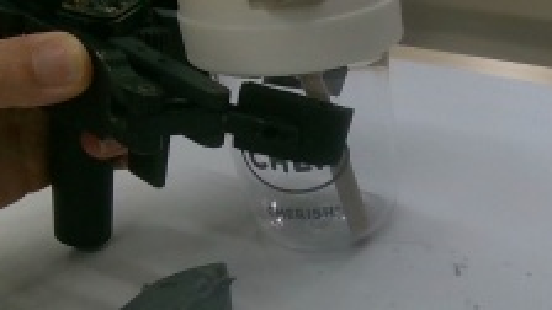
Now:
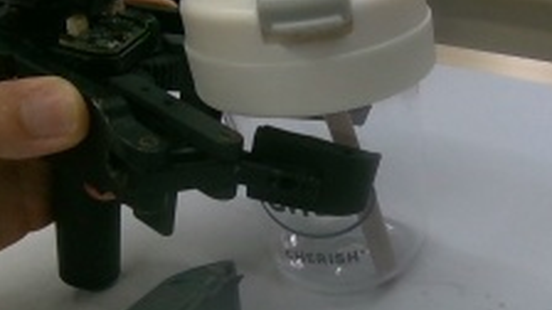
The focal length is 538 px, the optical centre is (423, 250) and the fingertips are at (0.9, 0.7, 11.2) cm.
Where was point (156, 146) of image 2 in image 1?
[153, 91]
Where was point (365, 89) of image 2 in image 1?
[339, 51]
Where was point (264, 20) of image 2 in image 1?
out of view
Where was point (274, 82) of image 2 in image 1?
[259, 43]
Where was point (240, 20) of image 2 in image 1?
out of view
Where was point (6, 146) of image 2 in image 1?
[18, 94]
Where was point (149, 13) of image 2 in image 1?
out of view
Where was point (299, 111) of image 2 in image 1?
[280, 72]
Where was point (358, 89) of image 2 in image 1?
[333, 51]
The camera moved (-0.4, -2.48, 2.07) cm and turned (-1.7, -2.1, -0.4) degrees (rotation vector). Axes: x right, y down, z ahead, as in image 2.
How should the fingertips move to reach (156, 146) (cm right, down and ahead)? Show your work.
Same point in image 1: (153, 91)
Lens distortion: small
Corrected for the turn = (153, 91) rotated by (1.7, 2.1, 0.4) degrees = (176, 75)
Parallax in y = 75 - 146 = -71 px
Pixels from centre = 75 - 250 = -175 px
Depth = (focal length * move down - pixels from centre * move ahead) / parallax = (538 * (-2.48) - (-175) * 2.07) / (-71) = (-1334.24 - (-362.25)) / (-71) = -971.99 / (-71) = 13.7 cm
Right of the camera = (x - centre x) * depth / focal length = (156 - 423) * 13.7 / 538 = -6.8 cm
Down from the camera = (y - centre y) * depth / focal length = (146 - 250) * 13.7 / 538 = -2.6 cm
From the fingertips = (right, down, depth) - fingertips = (-6.8, -2.6, 13.7) - (0.9, 0.7, 11.2) = (-7.7, -3.3, 2.5) cm
Is that point where the fingertips would close? no
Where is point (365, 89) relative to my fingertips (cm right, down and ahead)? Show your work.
Same point in image 1: (339, 51)
Lens distortion: small
Corrected for the turn = (339, 51) rotated by (1.7, 2.1, 0.4) degrees = (360, 33)
Parallax in y = 33 - 89 = -56 px
Pixels from centre = 33 - 250 = -217 px
Depth = (focal length * move down - pixels from centre * move ahead) / parallax = (538 * (-2.48) - (-217) * 2.07) / (-56) = (-1334.24 - (-449.19)) / (-56) = -885.05 / (-56) = 15.8 cm
Right of the camera = (x - centre x) * depth / focal length = (365 - 423) * 15.8 / 538 = -1.7 cm
Down from the camera = (y - centre y) * depth / focal length = (89 - 250) * 15.8 / 538 = -4.7 cm
From the fingertips = (right, down, depth) - fingertips = (-1.7, -4.7, 15.8) - (0.9, 0.7, 11.2) = (-2.6, -5.4, 4.6) cm
Is that point where the fingertips would close? no
